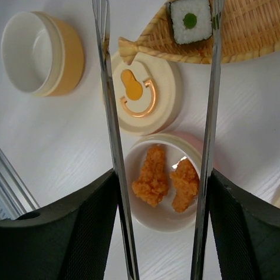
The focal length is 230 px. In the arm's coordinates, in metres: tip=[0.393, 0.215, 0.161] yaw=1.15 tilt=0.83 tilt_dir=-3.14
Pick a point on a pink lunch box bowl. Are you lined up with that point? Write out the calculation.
Pink lunch box bowl: at (189, 140)
Spot straight below the gripper: (209, 145)
Gap right in the image ~ -0.022 m
Gap up in the image ~ 0.007 m
Image right, in the arm's axes = (cos(yaw), sin(yaw)) = (cos(1.15), sin(1.15)) = (0.408, 0.913)
Image up, in the arm's axes = (-sin(yaw), cos(yaw)) = (-0.913, 0.408)
Move = gap right * image right + gap up * image up = -0.022 * (0.408, 0.913) + 0.007 * (-0.913, 0.408) = (-0.015, -0.017) m
New position = tip + move = (0.393, 0.215) + (-0.015, -0.017) = (0.378, 0.198) m
Distance to move = sqrt((-0.015)**2 + (-0.017)**2) = 0.023 m
Lined up (within 0.02 m)? 0.023 >= 0.02, so no
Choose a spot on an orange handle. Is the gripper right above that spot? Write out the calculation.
Orange handle: at (139, 94)
Spot straight below the gripper: (209, 145)
Gap right in the image ~ -0.090 m
Gap up in the image ~ 0.058 m
Image right, in the arm's axes = (cos(yaw), sin(yaw)) = (cos(1.15), sin(1.15)) = (0.408, 0.913)
Image up, in the arm's axes = (-sin(yaw), cos(yaw)) = (-0.913, 0.408)
Move = gap right * image right + gap up * image up = -0.090 * (0.408, 0.913) + 0.058 * (-0.913, 0.408) = (-0.090, -0.059) m
New position = tip + move = (0.393, 0.215) + (-0.090, -0.059) = (0.303, 0.156) m
Distance to move = sqrt((-0.090)**2 + (-0.059)**2) = 0.108 m
Lined up (within 0.02 m)? 0.108 >= 0.02, so no
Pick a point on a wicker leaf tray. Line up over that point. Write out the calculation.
Wicker leaf tray: at (274, 32)
Spot straight below the gripper: (209, 145)
Gap right in the image ~ 0.061 m
Gap up in the image ~ 0.115 m
Image right, in the arm's axes = (cos(yaw), sin(yaw)) = (cos(1.15), sin(1.15)) = (0.408, 0.913)
Image up, in the arm's axes = (-sin(yaw), cos(yaw)) = (-0.913, 0.408)
Move = gap right * image right + gap up * image up = 0.061 * (0.408, 0.913) + 0.115 * (-0.913, 0.408) = (-0.080, 0.103) m
New position = tip + move = (0.393, 0.215) + (-0.080, 0.103) = (0.313, 0.318) m
Distance to move = sqrt((-0.080)**2 + 0.103**2) = 0.130 m
Lined up already (within 0.02 m)? 0.130 >= 0.02, so no
